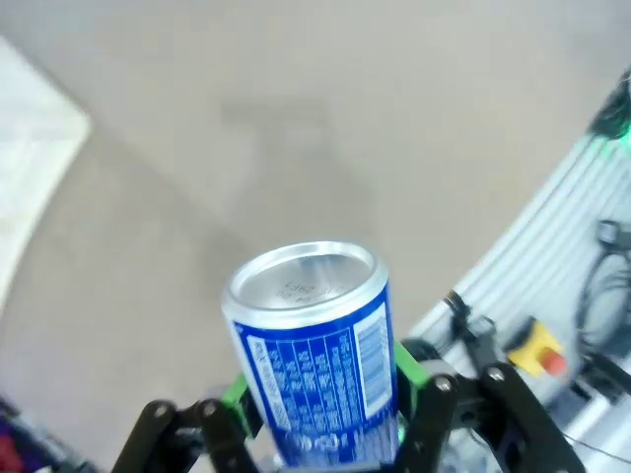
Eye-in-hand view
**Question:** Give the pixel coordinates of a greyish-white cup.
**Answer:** I can't tell, because I don't see any greyish-white cup.

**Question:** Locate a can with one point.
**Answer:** (316,360)

